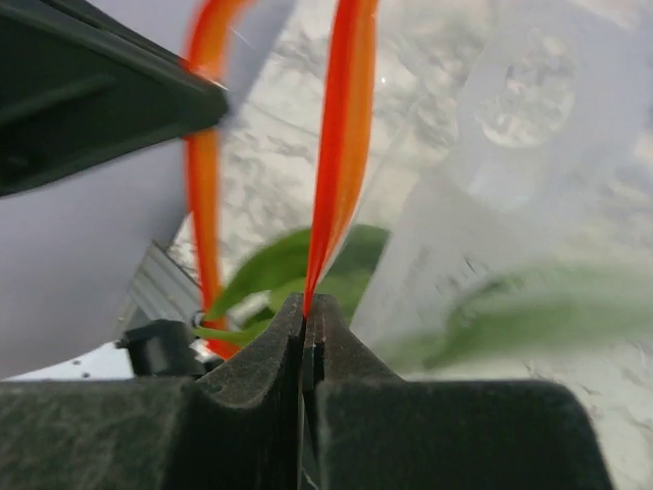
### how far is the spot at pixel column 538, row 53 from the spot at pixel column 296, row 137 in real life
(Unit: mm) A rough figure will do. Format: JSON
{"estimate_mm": 292}

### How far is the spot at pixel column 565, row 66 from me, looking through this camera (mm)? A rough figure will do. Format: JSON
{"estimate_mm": 395}

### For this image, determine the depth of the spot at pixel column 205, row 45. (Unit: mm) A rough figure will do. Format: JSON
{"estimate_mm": 140}

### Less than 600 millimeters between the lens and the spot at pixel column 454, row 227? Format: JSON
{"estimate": true}

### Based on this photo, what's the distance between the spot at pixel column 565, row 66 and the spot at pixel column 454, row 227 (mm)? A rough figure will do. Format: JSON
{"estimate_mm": 174}

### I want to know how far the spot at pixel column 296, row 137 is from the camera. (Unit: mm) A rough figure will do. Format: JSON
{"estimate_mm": 576}

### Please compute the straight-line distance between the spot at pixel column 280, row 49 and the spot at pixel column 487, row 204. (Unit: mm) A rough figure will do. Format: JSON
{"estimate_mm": 402}

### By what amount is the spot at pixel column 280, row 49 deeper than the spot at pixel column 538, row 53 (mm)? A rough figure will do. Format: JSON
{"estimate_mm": 228}

